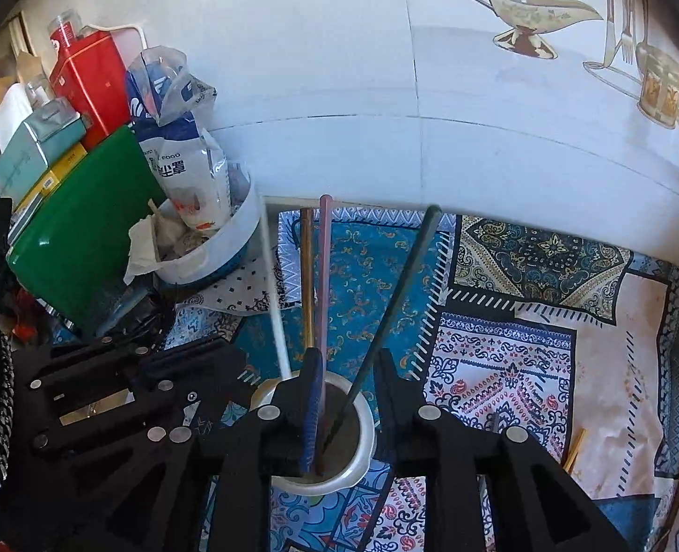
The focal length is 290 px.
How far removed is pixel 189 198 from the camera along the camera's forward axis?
0.935ft

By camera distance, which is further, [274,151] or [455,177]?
[274,151]

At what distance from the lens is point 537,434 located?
20.0 cm

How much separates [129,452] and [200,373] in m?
0.06

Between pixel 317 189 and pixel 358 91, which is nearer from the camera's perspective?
pixel 358 91

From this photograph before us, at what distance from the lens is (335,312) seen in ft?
1.10

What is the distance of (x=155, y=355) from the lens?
0.380 feet

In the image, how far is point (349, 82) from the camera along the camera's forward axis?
0.24 meters

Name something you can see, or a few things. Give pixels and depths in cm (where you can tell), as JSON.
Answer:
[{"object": "patterned cloth", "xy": [515, 351], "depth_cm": 26.0}, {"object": "gold utensil", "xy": [574, 448]}, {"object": "dark chopstick", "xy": [393, 306]}, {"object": "green board", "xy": [81, 239]}, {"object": "white cup", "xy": [362, 438], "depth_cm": 16.5}, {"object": "brown chopstick", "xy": [306, 277], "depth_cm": 17.2}]

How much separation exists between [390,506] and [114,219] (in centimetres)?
51.3

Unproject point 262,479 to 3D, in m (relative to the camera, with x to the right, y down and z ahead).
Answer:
(-0.019, 0.049, 0.055)

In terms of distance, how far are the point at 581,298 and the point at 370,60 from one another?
0.36 metres

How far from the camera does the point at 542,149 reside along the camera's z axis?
20.7cm

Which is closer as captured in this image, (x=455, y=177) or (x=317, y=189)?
(x=455, y=177)

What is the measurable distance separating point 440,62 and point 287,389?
26.8 cm

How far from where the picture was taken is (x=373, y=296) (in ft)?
1.11

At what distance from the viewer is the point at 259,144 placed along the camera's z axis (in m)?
0.35

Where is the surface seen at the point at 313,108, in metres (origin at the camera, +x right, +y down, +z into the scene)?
(-0.029, -0.184, 0.280)
